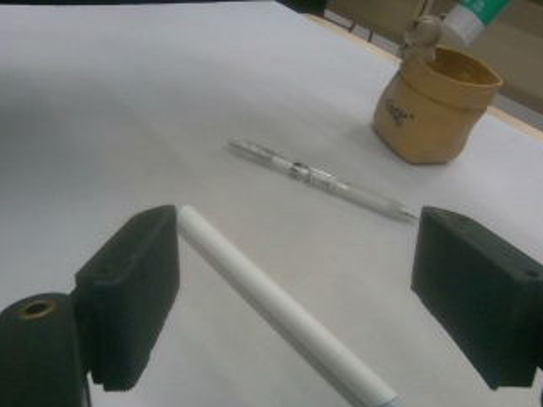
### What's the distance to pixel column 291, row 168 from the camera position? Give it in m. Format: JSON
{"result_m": 0.274}

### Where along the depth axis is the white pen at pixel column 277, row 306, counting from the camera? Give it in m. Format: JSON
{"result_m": 0.185}

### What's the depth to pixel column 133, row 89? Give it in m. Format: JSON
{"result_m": 0.325}

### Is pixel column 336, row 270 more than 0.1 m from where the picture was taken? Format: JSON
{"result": true}

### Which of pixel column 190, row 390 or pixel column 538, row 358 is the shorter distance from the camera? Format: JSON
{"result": "pixel column 538, row 358"}

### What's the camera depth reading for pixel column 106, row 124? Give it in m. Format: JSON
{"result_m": 0.280}

